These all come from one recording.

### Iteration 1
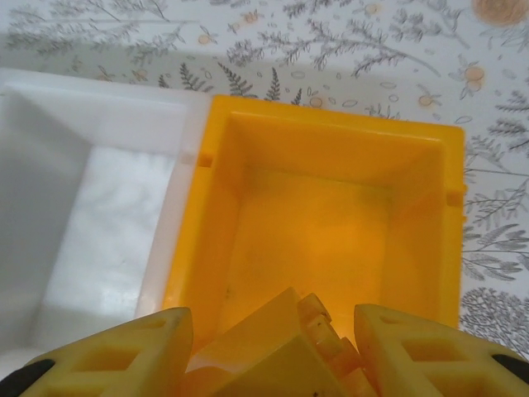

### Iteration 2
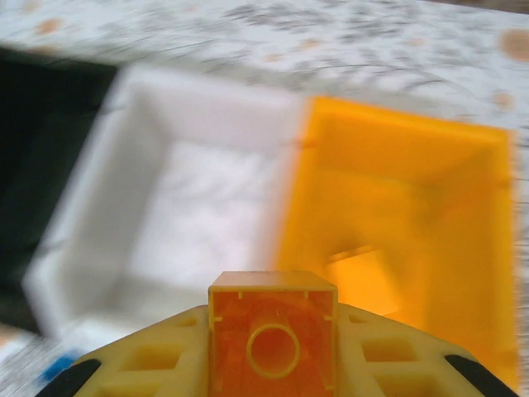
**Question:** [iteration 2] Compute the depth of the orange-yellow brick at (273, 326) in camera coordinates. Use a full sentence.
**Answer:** The camera depth at the orange-yellow brick at (273, 326) is 3.0 inches.

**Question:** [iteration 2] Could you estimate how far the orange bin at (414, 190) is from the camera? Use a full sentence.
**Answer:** The estimated depth of the orange bin at (414, 190) from the camera is 9.9 inches.

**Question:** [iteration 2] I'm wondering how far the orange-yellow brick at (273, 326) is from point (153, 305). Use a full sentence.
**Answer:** A string stretched from point (153, 305) to the orange-yellow brick at (273, 326) would measure 7.2 inches.

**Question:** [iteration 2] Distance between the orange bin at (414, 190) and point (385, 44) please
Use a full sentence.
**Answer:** The estimated distance from point (385, 44) to the orange bin at (414, 190) is 5.9 inches.

